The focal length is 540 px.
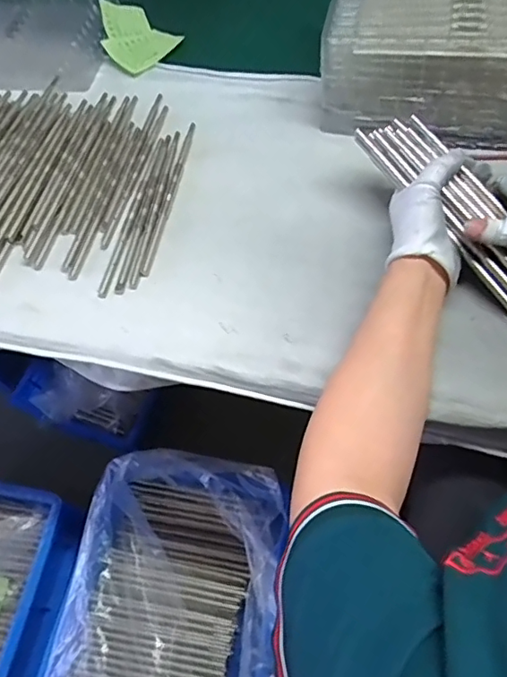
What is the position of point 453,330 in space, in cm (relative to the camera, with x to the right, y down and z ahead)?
(17.1, -0.7, 44.8)

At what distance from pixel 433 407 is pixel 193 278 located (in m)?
0.24

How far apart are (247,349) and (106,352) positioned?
4.97 inches

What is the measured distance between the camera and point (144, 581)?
0.83 metres

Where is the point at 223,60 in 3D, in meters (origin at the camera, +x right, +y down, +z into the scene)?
(-0.065, -0.607, 1.144)

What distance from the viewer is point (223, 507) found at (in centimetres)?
83.9

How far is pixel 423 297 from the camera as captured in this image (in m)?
0.42

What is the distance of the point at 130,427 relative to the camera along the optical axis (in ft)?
3.73

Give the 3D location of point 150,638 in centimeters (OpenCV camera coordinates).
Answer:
(-14.2, 42.0, 78.4)

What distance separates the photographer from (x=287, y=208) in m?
0.52

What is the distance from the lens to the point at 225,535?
85.4 centimetres

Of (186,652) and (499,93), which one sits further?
(186,652)

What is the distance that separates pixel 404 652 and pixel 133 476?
0.71 metres

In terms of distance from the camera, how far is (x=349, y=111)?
55.6cm

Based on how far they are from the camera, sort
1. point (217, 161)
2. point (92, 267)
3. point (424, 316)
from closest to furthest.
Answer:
point (424, 316) → point (92, 267) → point (217, 161)

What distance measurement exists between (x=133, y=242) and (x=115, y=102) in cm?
23.1

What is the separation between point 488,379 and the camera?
0.42m

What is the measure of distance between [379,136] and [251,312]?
0.20 metres

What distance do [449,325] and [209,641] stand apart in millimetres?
600

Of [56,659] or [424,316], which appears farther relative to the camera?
[56,659]

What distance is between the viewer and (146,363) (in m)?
0.47

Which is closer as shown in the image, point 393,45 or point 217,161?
point 393,45

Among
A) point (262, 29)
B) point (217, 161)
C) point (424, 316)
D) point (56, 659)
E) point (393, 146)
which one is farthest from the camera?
point (262, 29)
